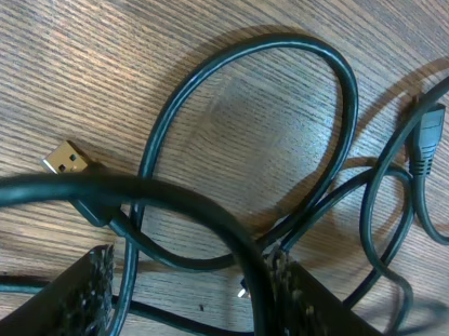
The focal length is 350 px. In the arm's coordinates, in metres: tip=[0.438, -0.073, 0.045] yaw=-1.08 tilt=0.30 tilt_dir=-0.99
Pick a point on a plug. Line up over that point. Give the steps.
Plug: at (427, 131)
Spot straight below the gripper: (152, 172)
Gap right in the picture ≈ 0.137 m
Gap up in the picture ≈ 0.005 m
Picture right, in the arm's axes = (cos(yaw), sin(yaw)) = (cos(-1.08), sin(-1.08)) = (0.471, -0.882)
Picture up, in the arm's axes = (-sin(yaw), cos(yaw)) = (0.882, 0.471)
Move = gap right × picture right + gap up × picture up = 0.137 × (0.471, -0.882) + 0.005 × (0.882, 0.471) = (0.069, -0.118) m
New position = tip + move = (0.438, -0.073) + (0.069, -0.118) = (0.507, -0.191) m
Distance to move = √(0.069² + (-0.118)²) = 0.137 m
Lined up to begin with (within 0.02 m)? 0.137 ≥ 0.02, so no
